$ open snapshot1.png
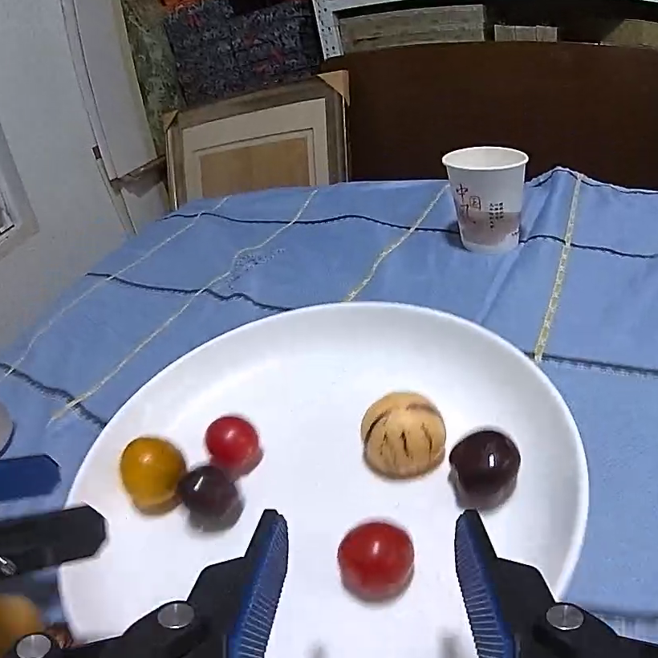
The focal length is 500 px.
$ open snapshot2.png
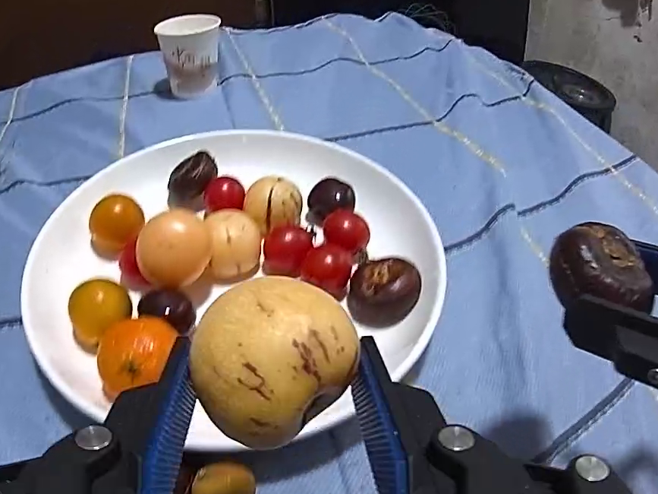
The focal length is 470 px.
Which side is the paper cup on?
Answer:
left
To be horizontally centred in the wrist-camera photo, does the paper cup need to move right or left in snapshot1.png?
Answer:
left
